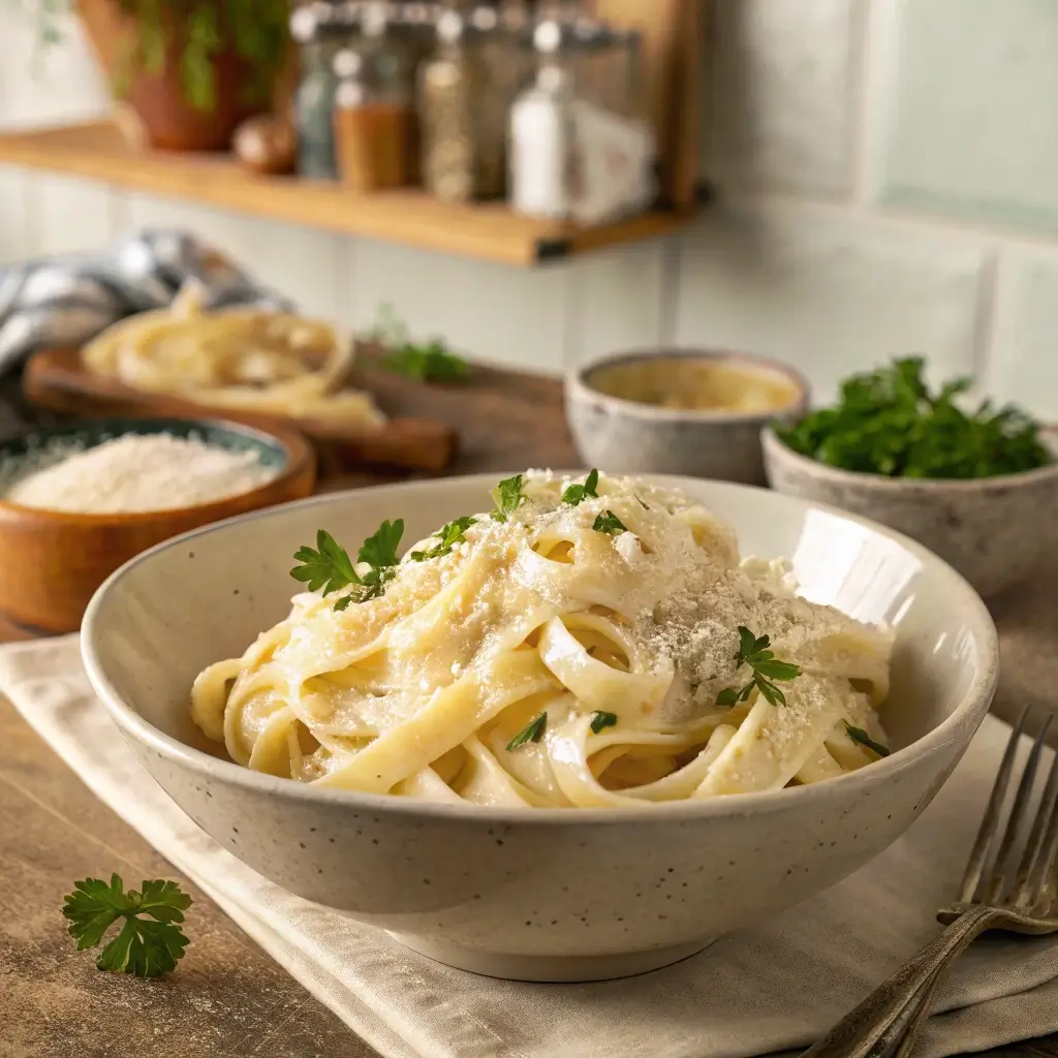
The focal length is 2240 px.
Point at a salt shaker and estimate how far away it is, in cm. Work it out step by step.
Pixel: (543, 134)
Edges: (539, 217), (550, 20)
Size in pixels = √((550 − 539)² + (217 − 20)²) = 197 px
True size ≈ 10.4 cm
Depth = focal length × true size / size in pixels = 2240 × 10.4 / 197 = 118.3 cm
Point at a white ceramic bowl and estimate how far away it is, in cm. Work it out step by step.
Pixel: (539, 854)
Edges: (121, 728), (953, 766)
Size in pixels = √((953 − 121)² + (766 − 728)²) = 833 px
True size ≈ 21.2 cm
Depth = focal length × true size / size in pixels = 2240 × 21.2 / 833 = 57.0 cm
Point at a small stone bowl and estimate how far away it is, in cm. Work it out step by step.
Pixel: (680, 432)
Edges: (566, 414), (805, 408)
Size in pixels = √((805 − 566)² + (414 − 408)²) = 239 px
True size ≈ 9.2 cm
Depth = focal length × true size / size in pixels = 2240 × 9.2 / 239 = 86.2 cm
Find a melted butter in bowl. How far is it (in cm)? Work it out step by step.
Pixel: (697, 385)
Edges: (589, 377), (801, 392)
Size in pixels = √((801 − 589)² + (392 − 377)²) = 213 px
True size ≈ 8.7 cm
Depth = focal length × true size / size in pixels = 2240 × 8.7 / 213 = 91.5 cm
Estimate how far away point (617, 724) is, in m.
0.594
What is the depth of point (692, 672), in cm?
60.8
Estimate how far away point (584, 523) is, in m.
0.617
